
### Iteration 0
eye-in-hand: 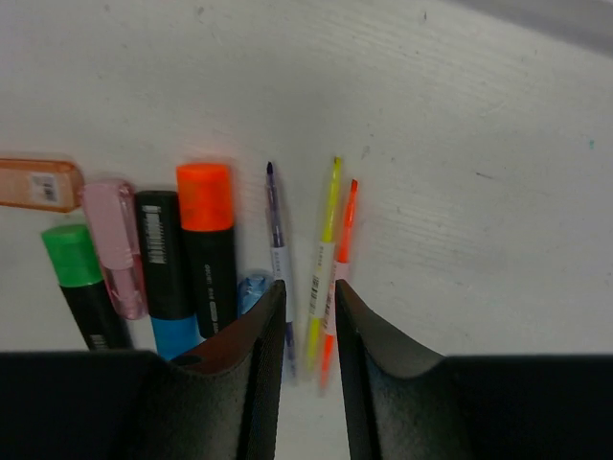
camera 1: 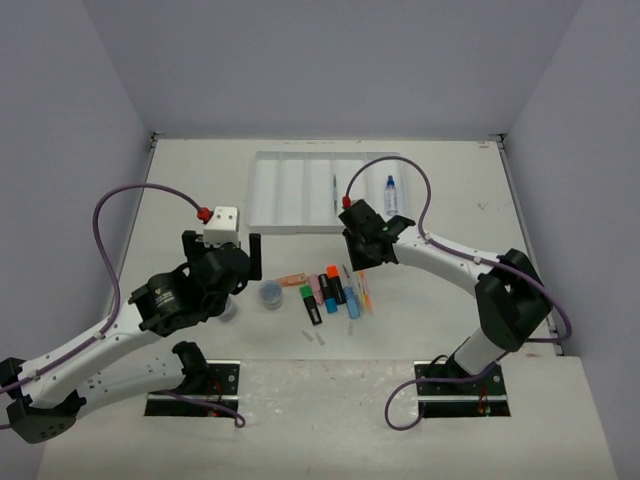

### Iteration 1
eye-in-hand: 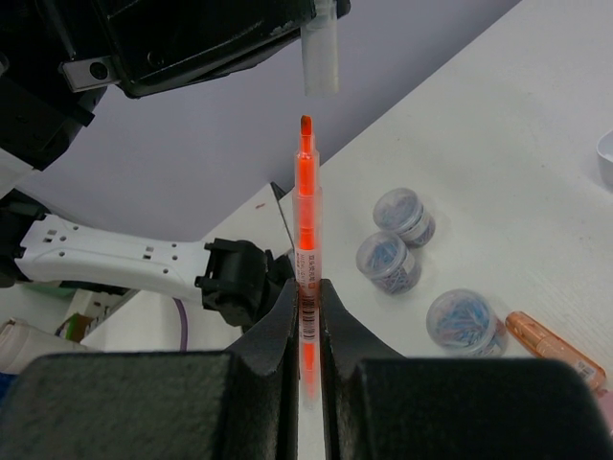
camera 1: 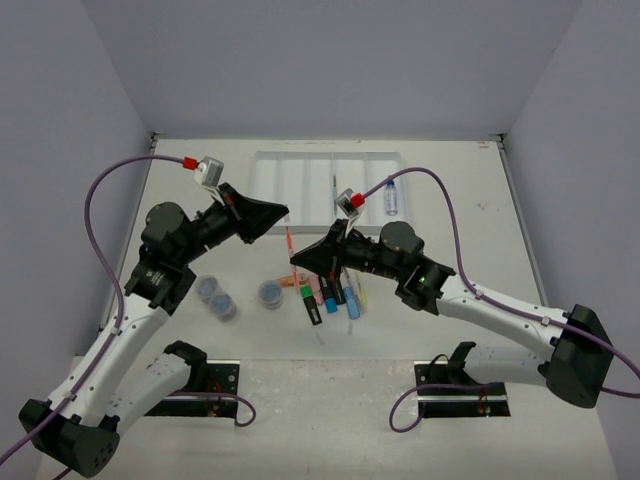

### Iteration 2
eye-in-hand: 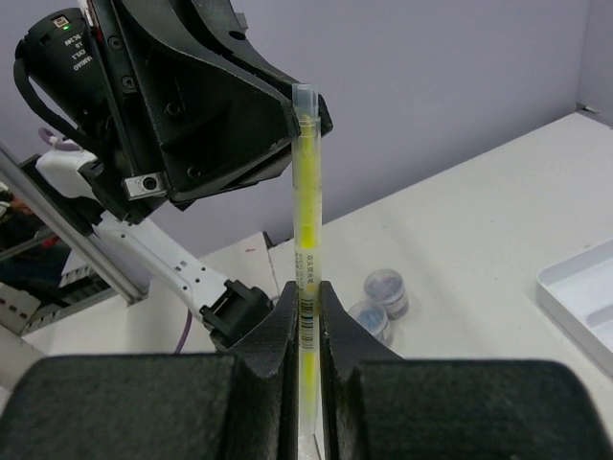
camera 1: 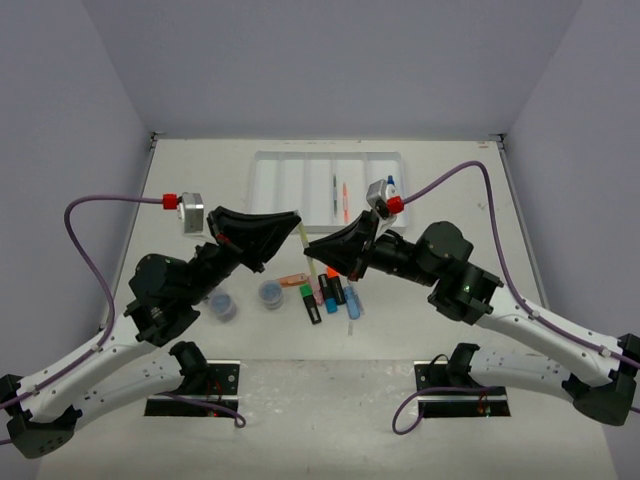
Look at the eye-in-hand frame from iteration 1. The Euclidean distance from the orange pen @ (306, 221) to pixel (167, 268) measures 32.6 cm.
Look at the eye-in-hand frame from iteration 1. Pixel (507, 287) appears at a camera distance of 37.3 cm.
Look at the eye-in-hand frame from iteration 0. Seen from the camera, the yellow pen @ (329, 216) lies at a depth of 19.9 cm.
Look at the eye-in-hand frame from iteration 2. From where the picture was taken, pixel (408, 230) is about 68.4 cm away.
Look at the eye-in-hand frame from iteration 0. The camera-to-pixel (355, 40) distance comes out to 17.2 cm.
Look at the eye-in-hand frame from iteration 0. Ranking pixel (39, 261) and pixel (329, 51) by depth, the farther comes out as pixel (39, 261).
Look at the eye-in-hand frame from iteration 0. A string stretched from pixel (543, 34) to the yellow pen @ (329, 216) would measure 12.8 cm.
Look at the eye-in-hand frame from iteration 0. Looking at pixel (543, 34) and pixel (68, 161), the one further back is pixel (68, 161).
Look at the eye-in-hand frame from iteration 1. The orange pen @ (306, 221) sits 12.5 cm from the camera.
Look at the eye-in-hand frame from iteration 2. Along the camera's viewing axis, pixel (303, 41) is 60.7 cm out.
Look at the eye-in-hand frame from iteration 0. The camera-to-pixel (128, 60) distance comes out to 17.9 cm.
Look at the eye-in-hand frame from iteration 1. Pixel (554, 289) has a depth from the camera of 34.7 cm.
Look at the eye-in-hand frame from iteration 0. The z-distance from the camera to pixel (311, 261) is 21.6 cm.
